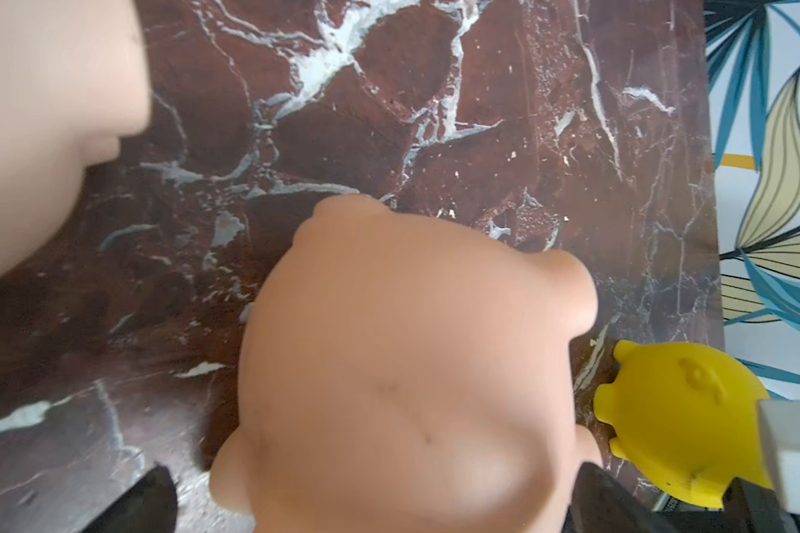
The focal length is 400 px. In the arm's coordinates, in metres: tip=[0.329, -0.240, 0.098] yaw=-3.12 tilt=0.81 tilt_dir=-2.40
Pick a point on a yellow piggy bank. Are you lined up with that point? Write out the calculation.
Yellow piggy bank: at (681, 423)
Spot straight below the gripper: (245, 396)
Offset right in the image ~ 0.282 m
Offset up in the image ~ -0.055 m
Image right, in the arm's axes = (cos(yaw), sin(yaw)) = (cos(-3.12), sin(-3.12)) = (-1.000, -0.022)
Image up, in the arm's axes = (-sin(yaw), cos(yaw)) = (0.022, -1.000)
Move = offset right * image right + offset up * image up = 0.282 * (-1.000, -0.022) + (-0.055) * (0.022, -1.000) = (-0.283, 0.049) m
Target = tip + move = (0.329, -0.240) + (-0.283, 0.049) = (0.046, -0.191) m
Distance to move = sqrt((-0.283)**2 + 0.049**2) = 0.287 m
Lined up (within 0.02 m)? 0.287 >= 0.02, so no
